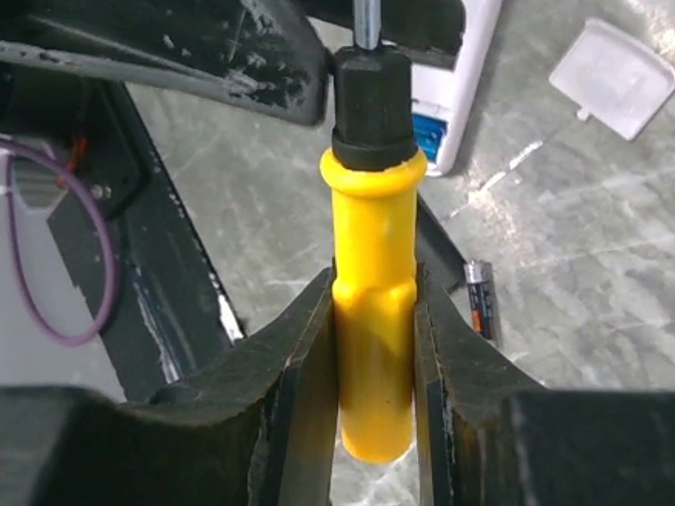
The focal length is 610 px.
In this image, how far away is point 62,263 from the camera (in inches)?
19.45

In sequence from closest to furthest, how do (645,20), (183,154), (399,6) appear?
(399,6) < (645,20) < (183,154)

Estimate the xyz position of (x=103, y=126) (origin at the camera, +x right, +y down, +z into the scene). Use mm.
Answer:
(-169, -92, 452)

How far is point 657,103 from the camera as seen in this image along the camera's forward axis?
246mm

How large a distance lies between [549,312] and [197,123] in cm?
26.1

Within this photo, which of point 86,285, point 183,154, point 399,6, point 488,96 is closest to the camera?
point 399,6

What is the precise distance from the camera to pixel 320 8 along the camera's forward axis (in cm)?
15.7

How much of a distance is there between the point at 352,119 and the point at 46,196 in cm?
46.3

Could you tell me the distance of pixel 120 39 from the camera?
0.115 metres

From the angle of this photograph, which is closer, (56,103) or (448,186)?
(448,186)

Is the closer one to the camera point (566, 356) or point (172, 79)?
point (172, 79)

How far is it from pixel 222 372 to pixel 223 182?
0.320 meters

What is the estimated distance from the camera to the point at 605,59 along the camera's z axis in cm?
25.8

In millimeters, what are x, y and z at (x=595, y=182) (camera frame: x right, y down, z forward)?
(117, -32, 263)

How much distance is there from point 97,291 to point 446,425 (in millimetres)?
436

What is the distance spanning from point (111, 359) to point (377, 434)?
372 mm

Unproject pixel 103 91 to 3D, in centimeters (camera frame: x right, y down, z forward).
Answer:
(-17.0, -11.9, 45.4)

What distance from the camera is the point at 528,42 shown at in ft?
0.914

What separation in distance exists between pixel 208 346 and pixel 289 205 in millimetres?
111

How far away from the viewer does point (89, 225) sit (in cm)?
47.0

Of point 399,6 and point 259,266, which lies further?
point 259,266

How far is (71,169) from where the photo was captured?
0.469m

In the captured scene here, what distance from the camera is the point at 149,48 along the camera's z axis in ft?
0.370
